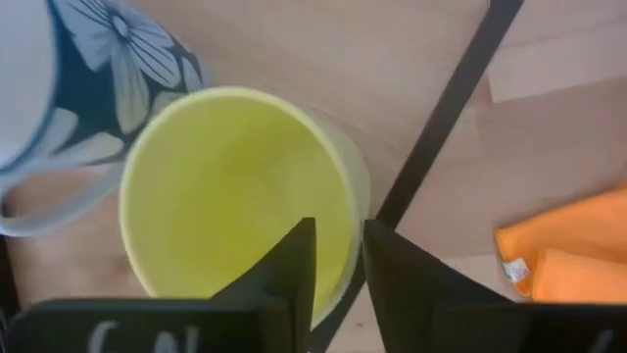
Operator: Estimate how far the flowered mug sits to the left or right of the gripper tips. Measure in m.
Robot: left: 0.086
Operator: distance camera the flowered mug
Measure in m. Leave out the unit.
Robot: 0.109
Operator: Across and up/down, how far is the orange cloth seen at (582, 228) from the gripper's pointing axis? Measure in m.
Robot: right: 0.222 / down: 0.082
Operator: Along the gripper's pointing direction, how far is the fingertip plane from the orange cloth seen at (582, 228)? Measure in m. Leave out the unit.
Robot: 0.143
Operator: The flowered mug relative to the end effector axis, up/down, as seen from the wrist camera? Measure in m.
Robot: up: 0.053
